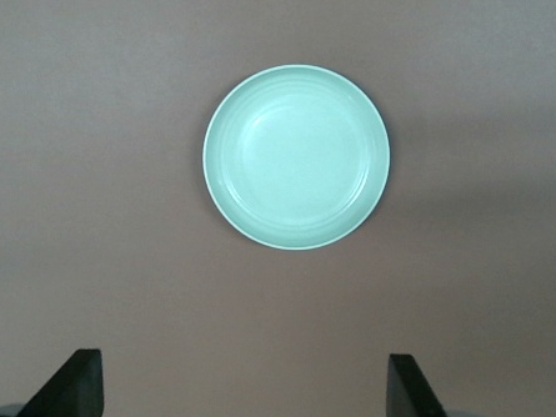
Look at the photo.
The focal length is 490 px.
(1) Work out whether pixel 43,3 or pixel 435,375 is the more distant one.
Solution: Pixel 435,375
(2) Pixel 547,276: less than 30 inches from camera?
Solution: Yes
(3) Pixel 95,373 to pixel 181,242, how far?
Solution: Roughly 16.6 inches
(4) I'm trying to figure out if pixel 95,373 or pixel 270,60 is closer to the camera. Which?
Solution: Pixel 95,373
